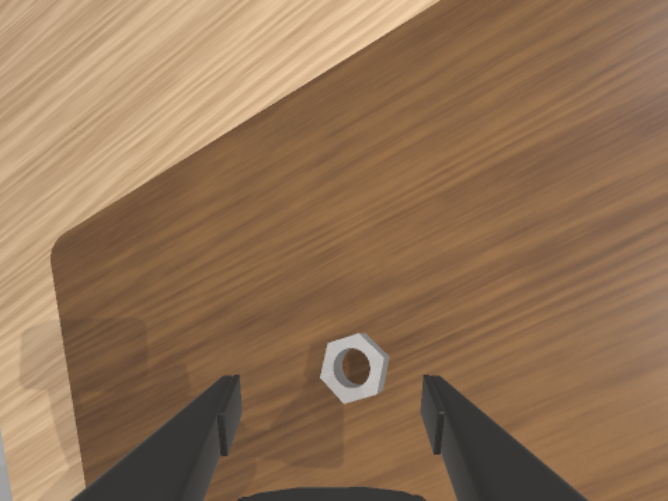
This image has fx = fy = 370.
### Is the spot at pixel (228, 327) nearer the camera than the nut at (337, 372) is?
no

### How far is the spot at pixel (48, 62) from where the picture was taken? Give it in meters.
It's about 0.375 m away.

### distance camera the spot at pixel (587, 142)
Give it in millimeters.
The camera is 203 mm from the spot at pixel (587, 142).

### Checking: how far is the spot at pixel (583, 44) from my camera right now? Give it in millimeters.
The depth is 216 mm.

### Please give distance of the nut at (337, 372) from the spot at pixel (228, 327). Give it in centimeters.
They're about 8.3 cm apart.

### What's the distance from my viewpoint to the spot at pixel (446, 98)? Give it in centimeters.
The camera is 23.5 cm from the spot at pixel (446, 98).

